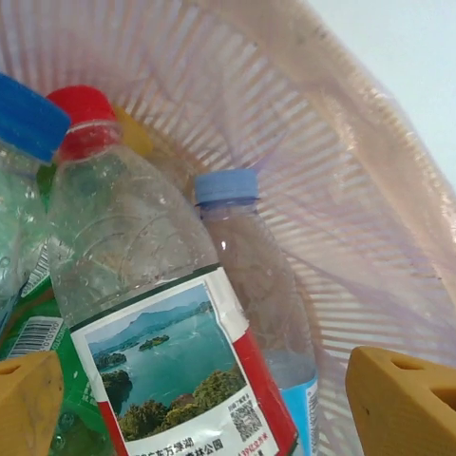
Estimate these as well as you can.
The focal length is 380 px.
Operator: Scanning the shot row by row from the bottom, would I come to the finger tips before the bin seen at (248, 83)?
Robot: Yes.
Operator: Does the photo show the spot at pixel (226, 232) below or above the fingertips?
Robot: In the photo, the spot at pixel (226, 232) is above the fingertips.
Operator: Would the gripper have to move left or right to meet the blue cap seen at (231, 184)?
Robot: Hmm, right.
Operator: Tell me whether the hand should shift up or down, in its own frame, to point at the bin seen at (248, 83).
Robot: You'd move up.
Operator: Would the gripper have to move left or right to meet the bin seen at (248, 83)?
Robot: Hmm, right.
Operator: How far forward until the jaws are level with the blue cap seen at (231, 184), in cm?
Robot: Roughly 10.2 cm ahead of the tips.
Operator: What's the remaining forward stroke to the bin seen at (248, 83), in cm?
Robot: Around 8.7 cm forward.
